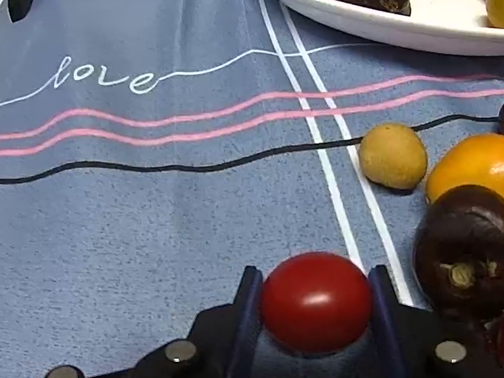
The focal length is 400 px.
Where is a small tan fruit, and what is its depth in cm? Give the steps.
Position in the image: (393, 156)
Opposite edges: (381, 187), (405, 126)
Span in pixels = sqrt((405 - 381)**2 + (187 - 126)**2) = 66 px
Physical span ~ 2.6 cm
Depth = focal length * physical span / span in pixels = 400 * 2.6 / 66 = 15.8 cm
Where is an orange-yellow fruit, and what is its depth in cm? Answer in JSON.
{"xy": [484, 172], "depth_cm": 12.7}
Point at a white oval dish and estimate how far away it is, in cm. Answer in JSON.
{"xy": [444, 30], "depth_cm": 17.8}
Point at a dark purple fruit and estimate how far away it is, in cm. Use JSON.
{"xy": [471, 261], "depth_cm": 10.9}
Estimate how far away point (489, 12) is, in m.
0.220
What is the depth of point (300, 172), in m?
0.164
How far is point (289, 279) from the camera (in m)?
0.109
